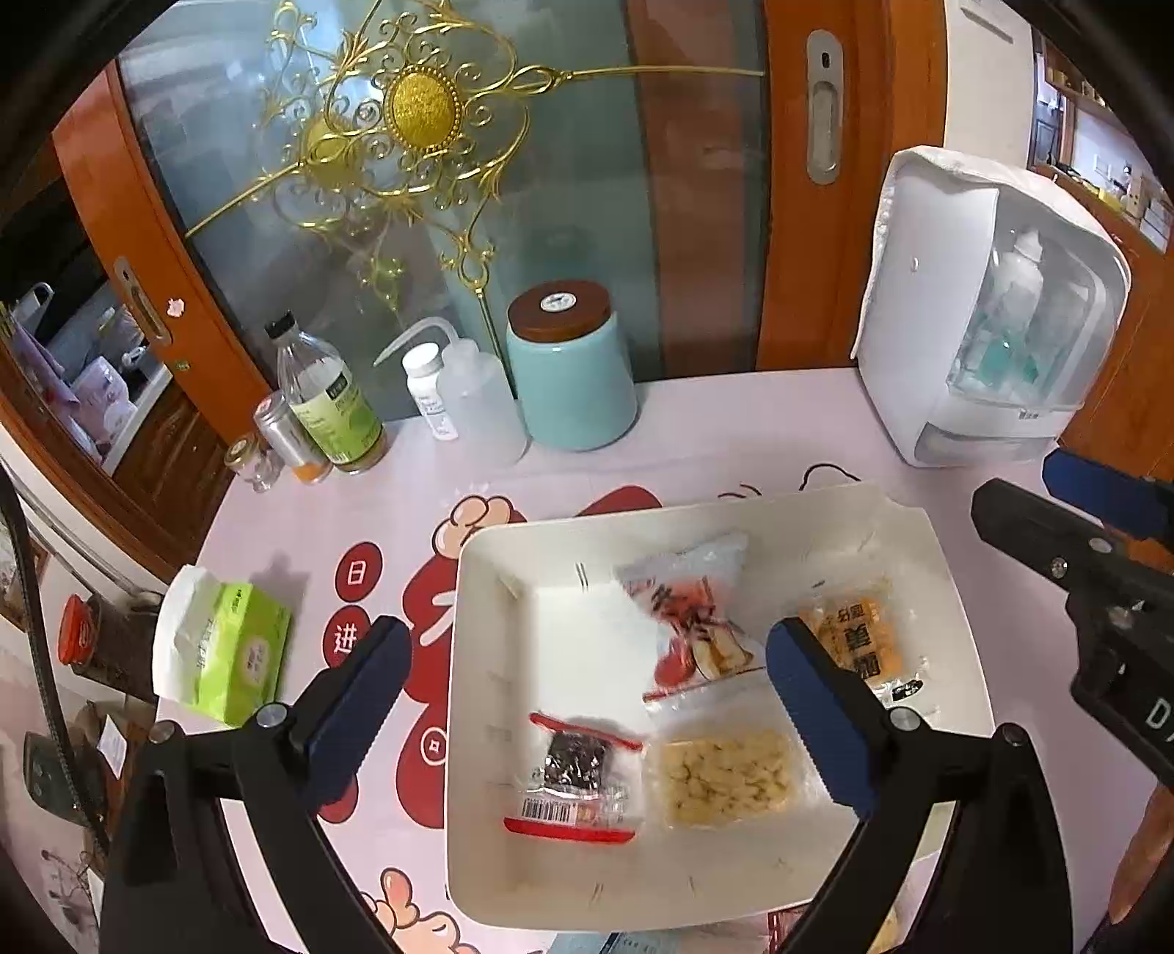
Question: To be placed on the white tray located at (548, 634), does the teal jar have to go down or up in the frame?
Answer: down

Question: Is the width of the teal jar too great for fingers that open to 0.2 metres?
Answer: no

